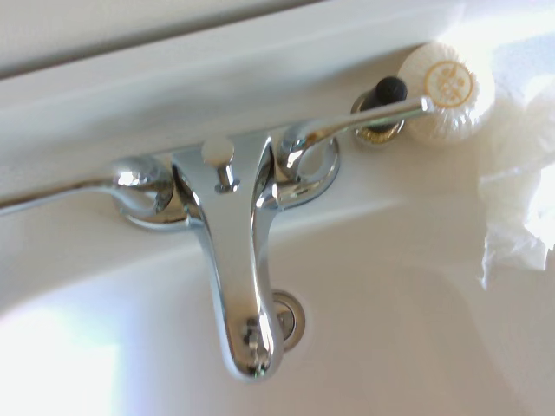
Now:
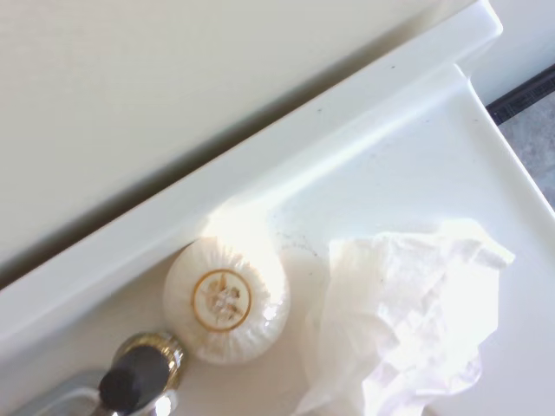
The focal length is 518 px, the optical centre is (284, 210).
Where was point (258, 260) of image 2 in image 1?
[480, 69]
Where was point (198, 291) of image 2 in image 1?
[432, 72]
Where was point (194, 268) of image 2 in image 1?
[433, 55]
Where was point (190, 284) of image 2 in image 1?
[427, 66]
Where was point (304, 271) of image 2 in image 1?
[499, 101]
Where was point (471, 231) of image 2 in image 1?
out of view
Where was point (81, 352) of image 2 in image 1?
[312, 106]
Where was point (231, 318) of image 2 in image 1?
[452, 99]
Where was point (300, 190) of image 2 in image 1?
[513, 42]
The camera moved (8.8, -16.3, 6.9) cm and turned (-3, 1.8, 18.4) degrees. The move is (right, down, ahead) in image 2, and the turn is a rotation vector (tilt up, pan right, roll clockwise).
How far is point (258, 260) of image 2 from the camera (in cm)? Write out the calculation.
Match in image 1: (480, 69)
Lens distortion: small
Without the rotation = (480, 69) rotated by (3, -1.8, -18.4) degrees = (406, -12)
Disparity in y = -12 - 260 = -272 px
Pixels from centre = -12 - 210 = -222 px
Depth = (focal length · move down - pixels from centre · move ahead) / disparity = (518 · (-16.3) - (-222) · 6.9) / (-272) = (-8443.4 - (-1531.8)) / (-272) = -6911.6 / (-272) = 25.4 cm
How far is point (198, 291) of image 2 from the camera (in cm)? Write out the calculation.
Match in image 1: (432, 72)
Lens distortion: small
Without the rotation = (432, 72) rotated by (3, -1.8, -18.4) degrees = (361, 6)
Disparity in y = 6 - 291 = -285 px
Pixels from centre = 6 - 210 = -204 px
Depth = (focal length · move down - pixels from centre · move ahead) / disparity = (518 · (-16.3) - (-204) · 6.9) / (-285) = (-8443.4 - (-1407.6)) / (-285) = -7035.8 / (-285) = 24.7 cm
